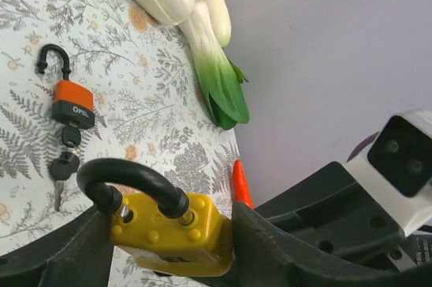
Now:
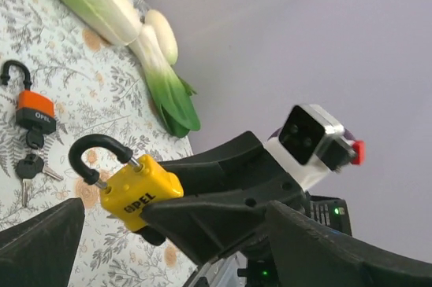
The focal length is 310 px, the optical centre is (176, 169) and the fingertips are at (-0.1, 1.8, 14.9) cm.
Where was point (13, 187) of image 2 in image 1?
[46, 189]
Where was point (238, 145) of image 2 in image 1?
[321, 182]
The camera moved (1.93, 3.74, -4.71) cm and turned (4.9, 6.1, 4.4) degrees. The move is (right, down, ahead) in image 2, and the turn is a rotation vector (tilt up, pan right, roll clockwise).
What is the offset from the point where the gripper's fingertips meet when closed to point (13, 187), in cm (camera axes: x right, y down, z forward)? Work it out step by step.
Match in image 1: (46, 189)
Lens distortion: small
With the camera's turn undone = (46, 189) rotated by (-4.9, -6.1, -4.4) degrees = (7, 230)
Shift in y = 230 - 187 = 43 px
Pixels from centre = 230 - 169 = 61 px
Depth = (focal length · move down - pixels from centre · move ahead) / shift = (310 · 3.74 - 61 · (-4.71)) / 43 = (1159.4 - (-287.31)) / 43 = 1446.71 / 43 = 33.6 cm
Right of the camera ≈ -17.8 cm
Down from the camera ≈ 2.0 cm
Offset = (right, down, depth) - fingertips = (-17.8, 2.0, 33.6) - (-0.1, 1.8, 14.9) = (-17.7, 0.2, 18.7) cm
Would closing now pinch that exact spot? no
